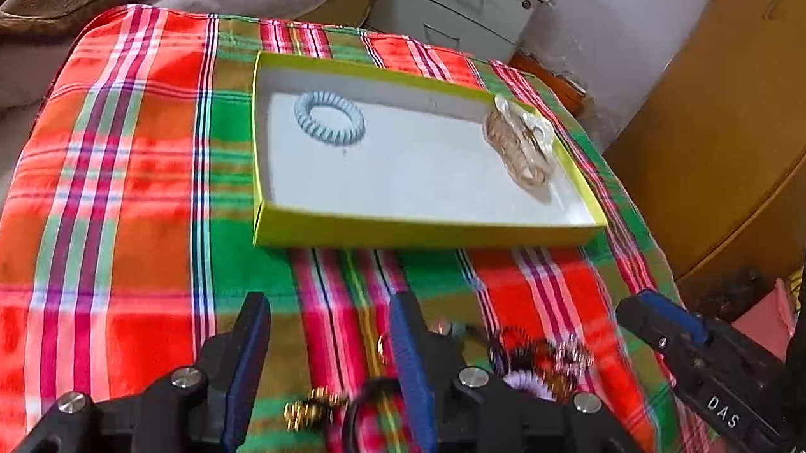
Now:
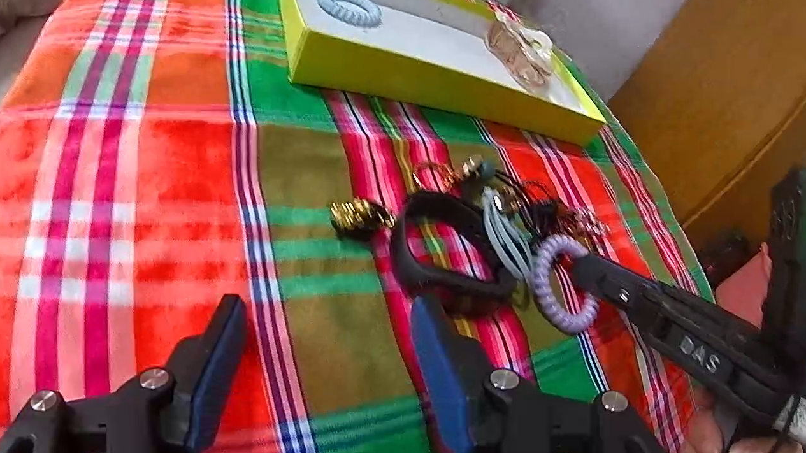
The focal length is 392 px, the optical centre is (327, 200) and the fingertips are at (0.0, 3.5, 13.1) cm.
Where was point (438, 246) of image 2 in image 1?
[393, 423]
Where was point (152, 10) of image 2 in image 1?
[117, 152]
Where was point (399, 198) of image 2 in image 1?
[358, 379]
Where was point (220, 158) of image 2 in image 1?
[182, 355]
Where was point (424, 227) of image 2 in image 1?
[382, 402]
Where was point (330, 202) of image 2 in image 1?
[285, 399]
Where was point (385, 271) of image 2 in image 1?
out of view
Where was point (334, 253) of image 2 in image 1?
[288, 445]
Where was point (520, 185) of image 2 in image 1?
[496, 336]
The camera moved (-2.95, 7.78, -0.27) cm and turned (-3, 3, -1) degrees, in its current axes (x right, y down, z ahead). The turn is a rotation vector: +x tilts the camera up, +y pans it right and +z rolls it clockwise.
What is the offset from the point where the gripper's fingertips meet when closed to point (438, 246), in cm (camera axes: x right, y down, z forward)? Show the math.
Same point in image 1: (393, 423)
Lens distortion: too large to triangulate
Depth: about 17.4 cm
Right of the camera: about 5.1 cm
Down from the camera: about 2.1 cm
Offset = (right, down, depth) - fingertips = (5.1, 2.1, 17.4) - (0.0, 3.5, 13.1) = (5.1, -1.4, 4.3) cm
Between the fingers? no
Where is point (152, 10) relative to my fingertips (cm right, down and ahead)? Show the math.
Same point in image 1: (117, 152)
Lens distortion: too large to triangulate
Depth: about 21.1 cm
Right of the camera: about -11.1 cm
Down from the camera: about -12.1 cm
Offset = (right, down, depth) - fingertips = (-11.1, -12.1, 21.1) - (0.0, 3.5, 13.1) = (-11.1, -15.6, 8.0) cm
Between the fingers? no
